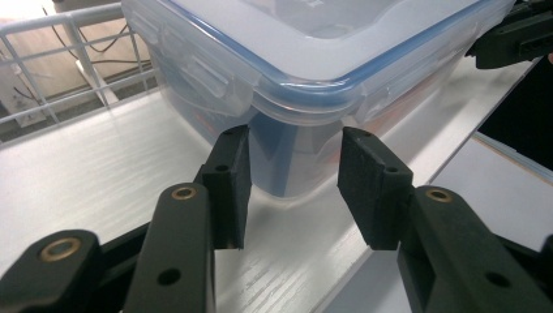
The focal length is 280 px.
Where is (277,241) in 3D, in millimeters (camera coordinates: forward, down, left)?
(115, 35, 0)

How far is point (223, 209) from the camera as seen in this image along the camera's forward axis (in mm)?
76

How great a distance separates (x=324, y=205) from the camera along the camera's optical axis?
12.7cm

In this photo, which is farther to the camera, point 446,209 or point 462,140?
point 462,140

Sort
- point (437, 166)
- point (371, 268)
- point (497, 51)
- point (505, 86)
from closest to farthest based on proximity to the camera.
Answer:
point (437, 166), point (497, 51), point (505, 86), point (371, 268)

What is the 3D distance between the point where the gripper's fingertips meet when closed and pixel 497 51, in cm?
16.2

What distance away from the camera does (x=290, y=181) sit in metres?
0.117

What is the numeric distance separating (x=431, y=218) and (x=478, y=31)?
15.9 centimetres

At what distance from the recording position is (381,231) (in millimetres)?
78

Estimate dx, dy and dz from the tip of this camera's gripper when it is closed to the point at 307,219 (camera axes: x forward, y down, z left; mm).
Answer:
(12, 25, -3)

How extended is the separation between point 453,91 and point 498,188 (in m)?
0.305

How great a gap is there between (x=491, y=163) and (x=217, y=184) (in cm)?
52.0

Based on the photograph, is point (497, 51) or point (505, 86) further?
point (505, 86)

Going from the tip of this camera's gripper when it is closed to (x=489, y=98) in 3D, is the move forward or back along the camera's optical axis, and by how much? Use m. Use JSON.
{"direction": "forward", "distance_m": 0.096}

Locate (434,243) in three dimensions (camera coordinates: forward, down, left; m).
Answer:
(0.057, 0.018, -0.032)

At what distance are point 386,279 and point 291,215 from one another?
9.77 inches

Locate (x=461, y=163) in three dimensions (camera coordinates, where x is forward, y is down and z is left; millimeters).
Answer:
(444, 11, -291)

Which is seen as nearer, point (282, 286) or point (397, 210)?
point (397, 210)

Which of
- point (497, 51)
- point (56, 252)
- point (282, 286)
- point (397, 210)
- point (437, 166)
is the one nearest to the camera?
point (56, 252)

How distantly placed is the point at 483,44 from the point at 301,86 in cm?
16.9

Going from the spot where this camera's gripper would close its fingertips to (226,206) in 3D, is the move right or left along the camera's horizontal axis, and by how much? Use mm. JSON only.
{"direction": "left", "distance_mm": 23}

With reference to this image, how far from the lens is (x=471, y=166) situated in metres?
0.443

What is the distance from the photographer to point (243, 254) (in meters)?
0.109

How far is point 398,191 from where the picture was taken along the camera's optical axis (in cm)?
7.3

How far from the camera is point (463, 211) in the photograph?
2.45 inches

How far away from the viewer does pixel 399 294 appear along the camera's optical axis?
0.304m

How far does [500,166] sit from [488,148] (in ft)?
0.128
